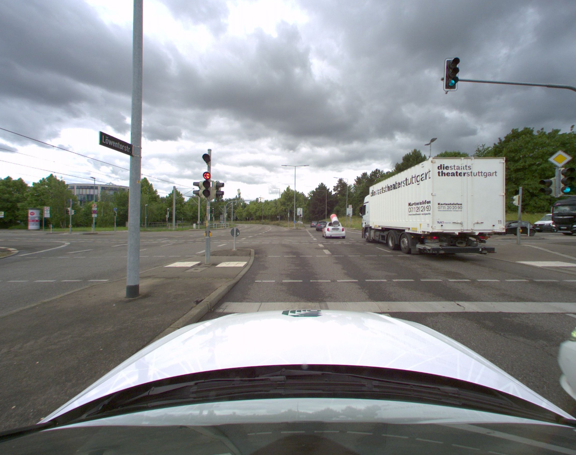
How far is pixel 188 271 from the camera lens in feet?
24.0

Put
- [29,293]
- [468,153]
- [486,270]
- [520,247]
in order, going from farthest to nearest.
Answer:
[520,247]
[468,153]
[486,270]
[29,293]

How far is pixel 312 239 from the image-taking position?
19838 mm

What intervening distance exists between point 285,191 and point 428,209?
2179 inches

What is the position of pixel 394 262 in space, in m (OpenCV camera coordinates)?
(3.77, 1.21, 8.32)

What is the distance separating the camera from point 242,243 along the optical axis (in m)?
16.1

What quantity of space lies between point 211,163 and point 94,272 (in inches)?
187

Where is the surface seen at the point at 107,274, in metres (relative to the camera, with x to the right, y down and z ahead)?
(-5.20, 1.33, 7.25)

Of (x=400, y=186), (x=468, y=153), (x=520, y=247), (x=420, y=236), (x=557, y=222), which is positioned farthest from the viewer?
(x=557, y=222)

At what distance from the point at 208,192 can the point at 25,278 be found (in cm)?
528

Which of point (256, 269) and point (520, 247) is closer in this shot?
point (256, 269)

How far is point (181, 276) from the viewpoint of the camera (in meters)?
6.55

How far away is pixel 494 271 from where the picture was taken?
672 centimetres

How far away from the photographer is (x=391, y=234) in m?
11.8

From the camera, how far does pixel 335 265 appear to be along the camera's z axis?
8041 mm

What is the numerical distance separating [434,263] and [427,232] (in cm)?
110

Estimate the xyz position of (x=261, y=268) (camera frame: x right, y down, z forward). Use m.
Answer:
(-0.81, 1.28, 7.67)

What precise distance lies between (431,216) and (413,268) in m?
2.13

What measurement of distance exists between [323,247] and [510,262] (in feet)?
25.0

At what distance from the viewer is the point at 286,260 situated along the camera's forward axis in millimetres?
9152

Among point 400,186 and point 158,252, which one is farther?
point 158,252

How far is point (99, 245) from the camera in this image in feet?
53.3

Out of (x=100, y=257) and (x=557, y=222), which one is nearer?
(x=100, y=257)
